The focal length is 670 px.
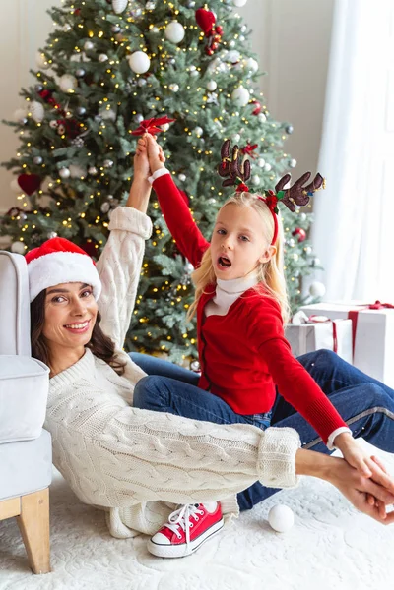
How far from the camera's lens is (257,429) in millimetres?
1432

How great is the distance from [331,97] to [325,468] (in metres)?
2.88

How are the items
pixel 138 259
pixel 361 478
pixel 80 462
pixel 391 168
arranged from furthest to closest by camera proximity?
pixel 391 168 > pixel 138 259 > pixel 80 462 > pixel 361 478

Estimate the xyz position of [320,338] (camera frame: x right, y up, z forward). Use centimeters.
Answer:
(50, -18, 269)

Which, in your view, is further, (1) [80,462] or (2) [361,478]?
(1) [80,462]

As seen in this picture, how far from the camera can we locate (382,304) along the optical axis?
292 cm

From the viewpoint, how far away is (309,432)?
1.73 metres

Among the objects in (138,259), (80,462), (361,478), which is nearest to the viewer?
(361,478)

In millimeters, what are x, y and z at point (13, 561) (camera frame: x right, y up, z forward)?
(-434, -631, 1571)

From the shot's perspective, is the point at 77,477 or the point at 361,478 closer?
the point at 361,478

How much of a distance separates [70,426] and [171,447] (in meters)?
0.26

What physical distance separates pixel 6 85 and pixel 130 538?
11.5 ft

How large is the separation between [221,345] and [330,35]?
119 inches

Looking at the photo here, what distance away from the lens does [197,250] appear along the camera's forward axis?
2025 mm

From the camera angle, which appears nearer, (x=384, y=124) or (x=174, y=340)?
(x=174, y=340)

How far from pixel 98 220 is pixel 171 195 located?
1216mm

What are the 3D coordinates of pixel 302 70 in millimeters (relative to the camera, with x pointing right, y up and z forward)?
(670, 1423, 4211)

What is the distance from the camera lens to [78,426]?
152 cm

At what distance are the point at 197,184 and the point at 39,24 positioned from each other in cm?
200

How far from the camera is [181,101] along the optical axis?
3.04 m

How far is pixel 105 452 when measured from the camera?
1.49 metres

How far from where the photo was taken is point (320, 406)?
1.32 m

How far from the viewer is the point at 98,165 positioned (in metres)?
3.12
